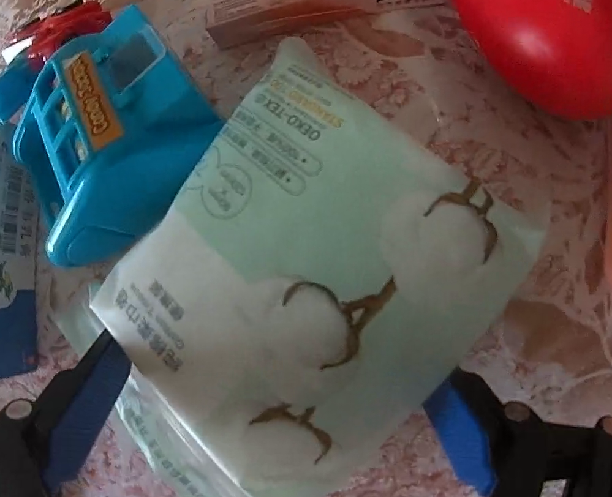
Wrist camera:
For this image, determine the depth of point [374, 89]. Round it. Around 13 centimeters.
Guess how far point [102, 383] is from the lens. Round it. Around 8 centimeters.
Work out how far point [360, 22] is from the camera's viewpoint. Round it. Around 13 centimeters.
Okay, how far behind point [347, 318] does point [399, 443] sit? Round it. Around 4 centimeters.
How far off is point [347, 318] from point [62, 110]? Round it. Around 10 centimeters.
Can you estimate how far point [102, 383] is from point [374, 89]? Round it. Around 13 centimeters.
